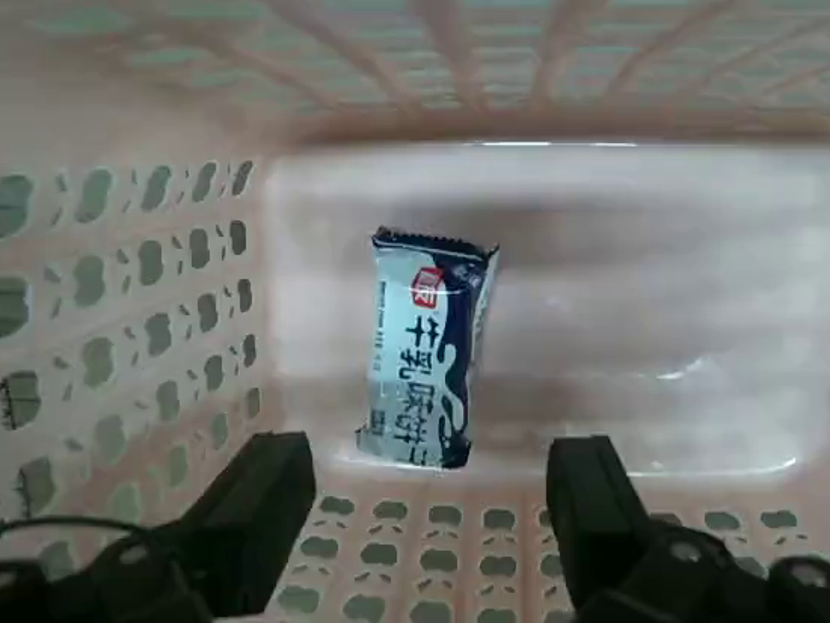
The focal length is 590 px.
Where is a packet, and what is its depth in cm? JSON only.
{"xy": [426, 350], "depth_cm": 22.0}
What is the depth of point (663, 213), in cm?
22.7
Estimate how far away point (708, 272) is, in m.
0.23
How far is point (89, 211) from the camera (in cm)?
14.3
